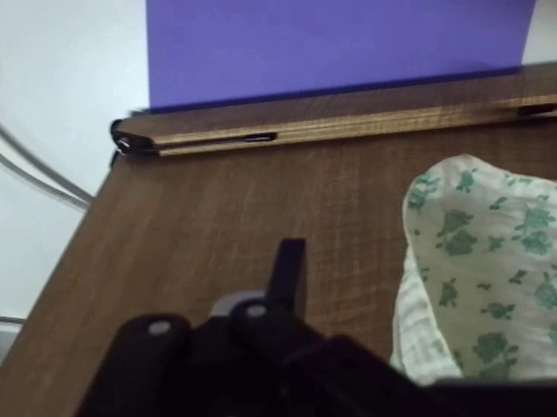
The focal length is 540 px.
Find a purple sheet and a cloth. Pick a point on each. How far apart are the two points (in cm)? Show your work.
Purple sheet: at (292, 10), depth ≈ 36.6 cm
Cloth: at (510, 231), depth ≈ 26.2 cm
Offset across the image ≈ 18.4 cm
Depth offset = 36.6 - 26.2 = 10.4 cm
Straight-line distance = √(offset across the image² + depth offset²) = √(18.4² + 10.4²) = 21.1 cm
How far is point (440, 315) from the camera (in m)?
0.235
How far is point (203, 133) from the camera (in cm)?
35.7
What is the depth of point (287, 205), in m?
0.322
